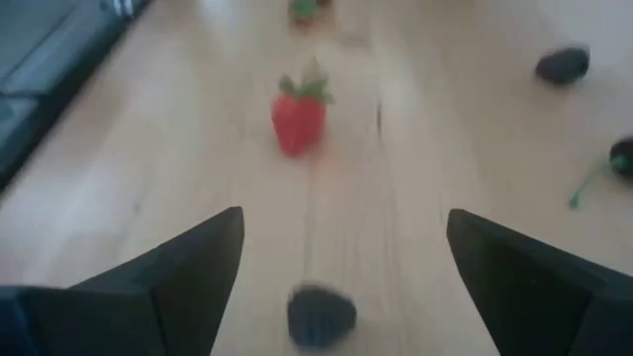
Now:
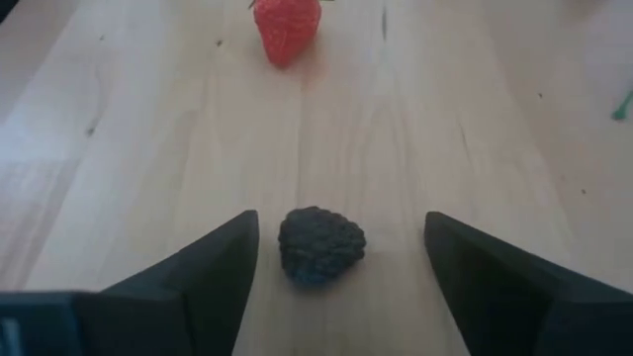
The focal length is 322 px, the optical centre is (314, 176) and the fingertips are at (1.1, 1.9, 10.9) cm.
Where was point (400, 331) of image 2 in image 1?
out of view
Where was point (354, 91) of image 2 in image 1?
[353, 179]
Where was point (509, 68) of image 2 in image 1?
[482, 159]
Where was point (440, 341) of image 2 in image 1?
out of view
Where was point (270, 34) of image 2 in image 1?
[283, 131]
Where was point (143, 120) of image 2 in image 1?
[180, 200]
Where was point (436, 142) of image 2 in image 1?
[419, 225]
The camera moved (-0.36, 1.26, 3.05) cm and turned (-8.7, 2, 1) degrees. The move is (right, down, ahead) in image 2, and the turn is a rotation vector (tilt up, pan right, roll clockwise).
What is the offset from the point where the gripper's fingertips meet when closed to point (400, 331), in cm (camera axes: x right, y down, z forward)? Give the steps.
Same point in image 1: out of view, so can't triangulate
Estimated depth ≈ 9.3 cm
Right of the camera = (x − centre x) × depth / focal length = (400 − 314) × 9.3 / 322 = 2.5 cm
Down from the camera = (y − centre y) × depth / focal length = (331 − 176) × 9.3 / 322 = 4.5 cm
From the fingertips = (right, down, depth) − fingertips = (2.5, 4.5, 9.3) − (1.1, 1.9, 10.9) = (1.4, 2.6, -1.6) cm
Between the fingers? no
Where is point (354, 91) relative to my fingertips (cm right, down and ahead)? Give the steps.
Same point in image 1: (353, 179)
Lens distortion: small
Without the rotation = (353, 179) rotated by (8.7, -2, -1) degrees = (342, 129)
Disparity in y = 129 − 91 = 38 px
Pixels from centre = 129 − 176 = -47 px
Depth = (focal length × move down − pixels from centre × move ahead) / disparity = (322 × 1.26 − (-47) × 3.05) / 38 = (405.72 − (-143.35)) / 38 = 549.07 / 38 = 14.4 cm
Right of the camera = (x − centre x) × depth / focal length = (354 − 314) × 14.4 / 322 = 1.8 cm
Down from the camera = (y − centre y) × depth / focal length = (91 − 176) × 14.4 / 322 = -3.8 cm
From the fingertips = (right, down, depth) − fingertips = (1.8, -3.8, 14.4) − (1.1, 1.9, 10.9) = (0.7, -5.7, 3.5) cm
Between the fingers? no
